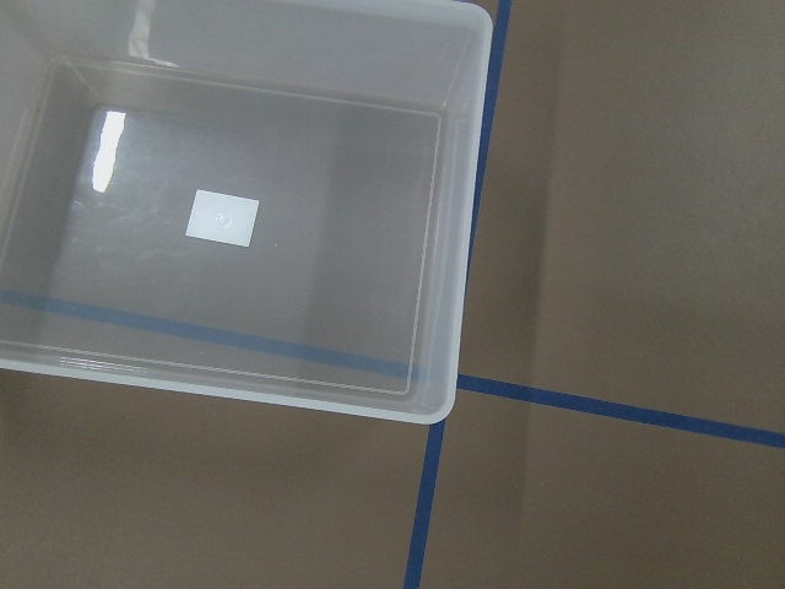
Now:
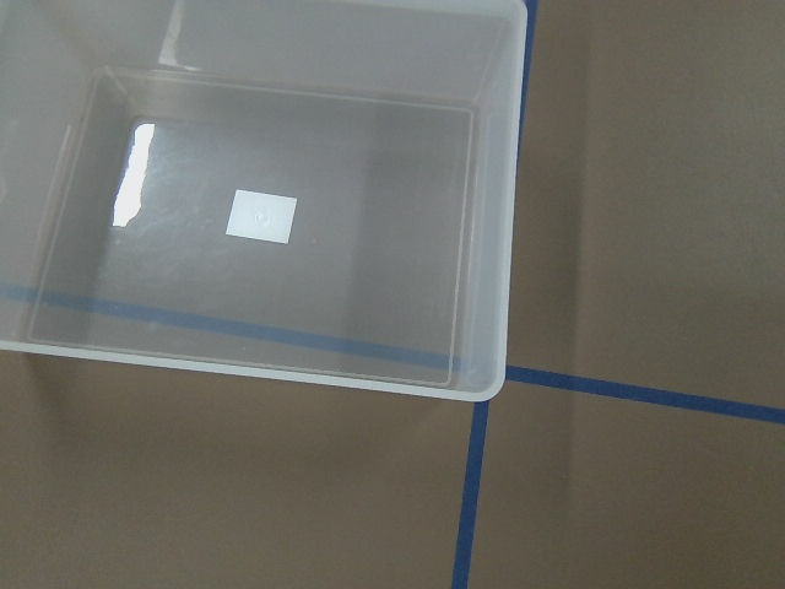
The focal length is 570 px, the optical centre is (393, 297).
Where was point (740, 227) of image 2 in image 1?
[701, 242]
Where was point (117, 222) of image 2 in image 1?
[73, 219]
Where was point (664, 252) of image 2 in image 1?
[625, 265]
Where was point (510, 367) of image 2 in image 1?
[471, 378]
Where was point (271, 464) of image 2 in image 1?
[227, 470]
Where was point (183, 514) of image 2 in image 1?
[137, 519]
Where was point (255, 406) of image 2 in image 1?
[212, 412]
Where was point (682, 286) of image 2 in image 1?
[641, 300]
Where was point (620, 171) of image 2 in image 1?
[586, 182]
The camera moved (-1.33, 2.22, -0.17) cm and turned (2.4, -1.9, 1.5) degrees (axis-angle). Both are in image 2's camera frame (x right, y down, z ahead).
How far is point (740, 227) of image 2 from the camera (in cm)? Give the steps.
Same point in image 1: (701, 242)
Lens distortion: small
Without the rotation = (701, 242) rotated by (-2.4, 1.9, -1.5) degrees = (723, 257)
Disparity in y = 257 - 227 = 30 px
Pixels from centre = 257 - 297 = -40 px
Depth = (focal length * move down - pixels from centre * move ahead) / disparity = (570 * 2.22 - (-40) * (-0.17)) / 30 = (1265.4 - 6.8) / 30 = 1258.6 / 30 = 42.0 cm
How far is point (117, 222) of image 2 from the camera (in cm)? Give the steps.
Same point in image 1: (73, 219)
Lens distortion: small
Without the rotation = (73, 219) rotated by (-2.4, 1.9, -1.5) degrees = (97, 252)
Disparity in y = 252 - 222 = 30 px
Pixels from centre = 252 - 297 = -45 px
Depth = (focal length * move down - pixels from centre * move ahead) / disparity = (570 * 2.22 - (-45) * (-0.17)) / 30 = (1265.4 - 7.65) / 30 = 1257.75 / 30 = 41.9 cm
